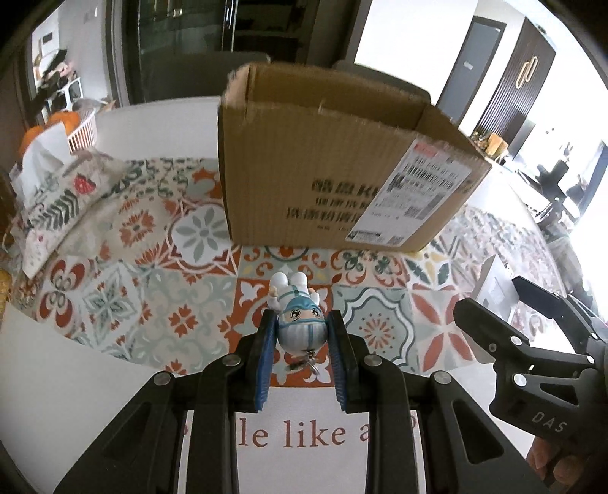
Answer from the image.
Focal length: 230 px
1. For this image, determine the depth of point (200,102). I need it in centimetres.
44.1 centimetres
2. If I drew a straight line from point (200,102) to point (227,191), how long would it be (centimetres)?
46.4 centimetres
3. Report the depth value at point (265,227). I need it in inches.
8.6 inches
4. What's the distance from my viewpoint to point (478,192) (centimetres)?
43.2 centimetres
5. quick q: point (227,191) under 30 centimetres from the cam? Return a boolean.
true
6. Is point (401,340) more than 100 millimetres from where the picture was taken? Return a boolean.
true
